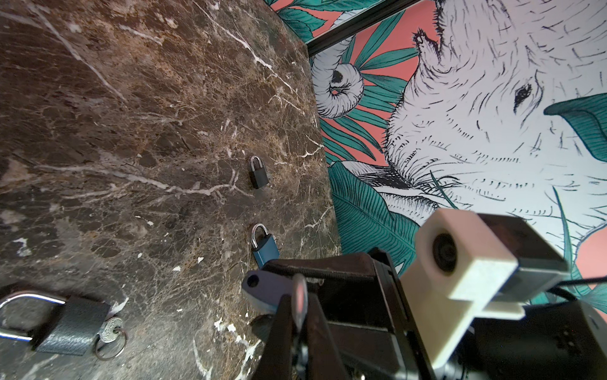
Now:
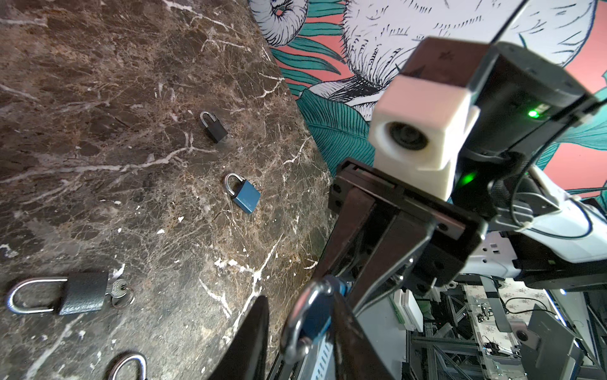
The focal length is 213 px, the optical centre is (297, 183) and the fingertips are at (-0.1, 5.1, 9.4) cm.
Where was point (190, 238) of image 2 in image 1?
[201, 285]
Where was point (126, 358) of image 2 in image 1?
out of view
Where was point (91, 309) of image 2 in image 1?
[73, 351]
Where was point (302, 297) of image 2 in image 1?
out of view
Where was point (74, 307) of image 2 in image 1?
[56, 343]
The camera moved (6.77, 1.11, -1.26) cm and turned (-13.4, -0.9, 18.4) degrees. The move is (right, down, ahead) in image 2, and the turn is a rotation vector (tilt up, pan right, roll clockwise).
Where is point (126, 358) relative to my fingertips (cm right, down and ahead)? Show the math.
Same point in image 1: out of view, so can't triangulate
Estimated depth ≈ 20.4 cm
Right of the camera ≈ -16.4 cm
Down from the camera ≈ 15.7 cm
From the fingertips = (right, down, depth) − fingertips = (-16.4, 15.7, 20.4) − (-0.1, 5.1, 9.4) = (-16.3, 10.6, 11.0) cm
Between the fingers? no
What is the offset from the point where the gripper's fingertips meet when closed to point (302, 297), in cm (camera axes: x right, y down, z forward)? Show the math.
Same point in image 1: out of view, so can't triangulate
Estimated depth ≈ 8.3 cm
Right of the camera ≈ 0.2 cm
Down from the camera ≈ 4.2 cm
From the fingertips = (right, down, depth) − fingertips = (0.2, 4.2, 8.3) − (-0.1, 5.1, 9.4) = (0.3, -0.9, -1.1) cm
Between the fingers? maybe
